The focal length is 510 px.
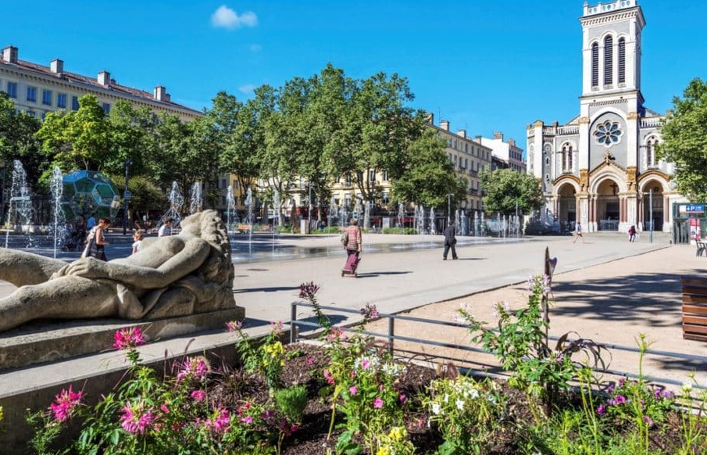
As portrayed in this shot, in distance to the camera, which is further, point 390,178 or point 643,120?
point 643,120

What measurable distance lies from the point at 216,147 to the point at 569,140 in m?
50.7

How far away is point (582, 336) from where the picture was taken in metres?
6.90

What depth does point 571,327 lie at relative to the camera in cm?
753

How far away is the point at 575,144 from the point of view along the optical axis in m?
75.5

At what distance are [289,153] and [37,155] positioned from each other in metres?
26.0

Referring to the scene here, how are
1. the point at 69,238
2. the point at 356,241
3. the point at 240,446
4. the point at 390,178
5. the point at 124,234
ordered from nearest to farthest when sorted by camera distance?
the point at 240,446 < the point at 356,241 < the point at 69,238 < the point at 124,234 < the point at 390,178

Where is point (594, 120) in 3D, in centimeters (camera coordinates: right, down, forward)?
(3410, -1519, 7300)

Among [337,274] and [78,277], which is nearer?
[78,277]

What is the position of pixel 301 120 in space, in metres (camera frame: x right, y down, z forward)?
(-5.37, -10.99, 52.48)

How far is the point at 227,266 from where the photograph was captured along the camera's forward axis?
549cm

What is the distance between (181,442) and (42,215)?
52.4m

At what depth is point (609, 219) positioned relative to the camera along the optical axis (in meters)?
73.1

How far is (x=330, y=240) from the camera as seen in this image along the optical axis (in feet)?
123

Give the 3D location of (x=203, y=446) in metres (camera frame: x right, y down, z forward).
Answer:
(-0.86, 1.24, 2.90)

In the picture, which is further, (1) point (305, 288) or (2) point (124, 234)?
(2) point (124, 234)

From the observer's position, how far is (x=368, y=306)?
4.70 meters

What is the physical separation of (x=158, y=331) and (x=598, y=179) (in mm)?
75225

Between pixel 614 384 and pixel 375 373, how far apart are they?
67.2 inches

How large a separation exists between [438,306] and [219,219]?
483 cm

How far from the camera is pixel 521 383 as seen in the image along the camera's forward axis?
3443 mm

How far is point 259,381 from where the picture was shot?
4.35 metres

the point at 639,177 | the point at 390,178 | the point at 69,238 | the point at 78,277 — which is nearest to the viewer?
the point at 78,277
